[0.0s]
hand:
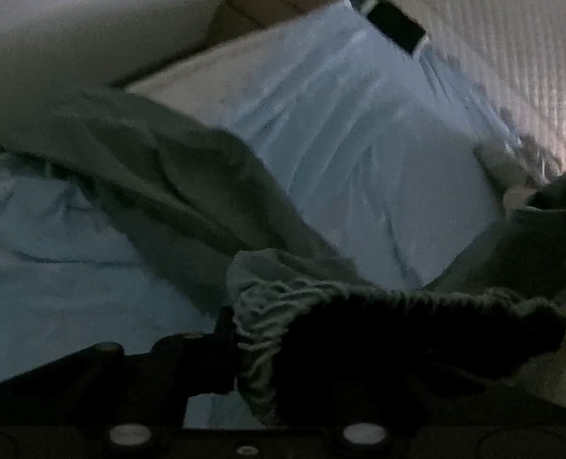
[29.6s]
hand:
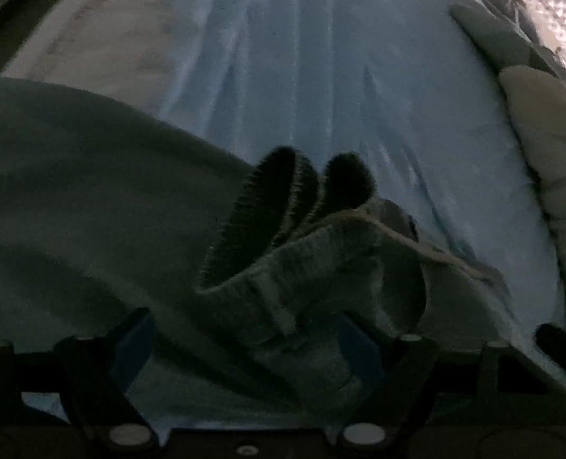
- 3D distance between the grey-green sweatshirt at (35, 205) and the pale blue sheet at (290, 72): 31.8 cm
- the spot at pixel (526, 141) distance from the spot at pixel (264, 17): 58.3 cm
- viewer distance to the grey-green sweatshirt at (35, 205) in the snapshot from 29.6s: 23.2 cm
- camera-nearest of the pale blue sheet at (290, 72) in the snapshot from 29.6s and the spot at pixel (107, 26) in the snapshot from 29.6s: the spot at pixel (107, 26) in the snapshot from 29.6s
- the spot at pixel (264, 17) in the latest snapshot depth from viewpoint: 45.3 cm
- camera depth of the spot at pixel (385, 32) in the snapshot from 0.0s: 130.6 cm
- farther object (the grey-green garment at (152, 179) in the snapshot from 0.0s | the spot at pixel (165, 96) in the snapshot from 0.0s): the spot at pixel (165, 96) in the snapshot from 0.0s
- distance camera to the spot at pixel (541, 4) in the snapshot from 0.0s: 115.3 cm
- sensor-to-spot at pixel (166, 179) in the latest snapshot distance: 29.1 cm
